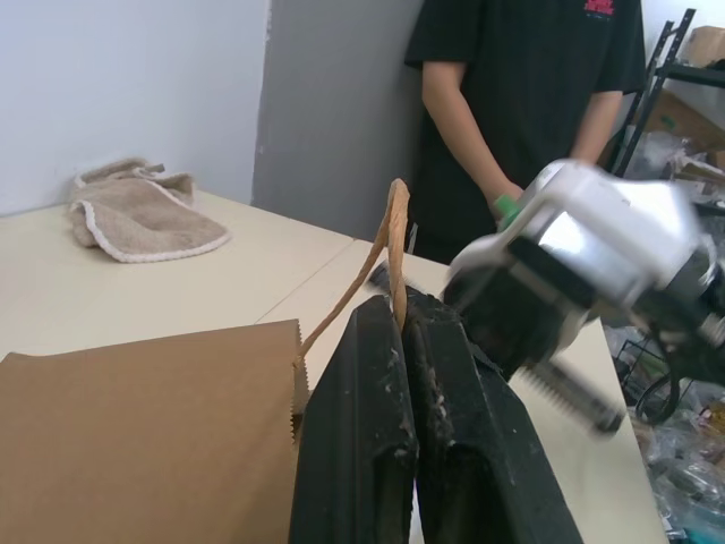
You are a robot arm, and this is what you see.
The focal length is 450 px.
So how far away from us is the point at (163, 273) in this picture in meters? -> 0.522 meters, roughly.
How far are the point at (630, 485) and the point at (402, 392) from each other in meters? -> I get 0.391 meters.
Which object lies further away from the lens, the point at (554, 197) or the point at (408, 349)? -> It would be the point at (554, 197).
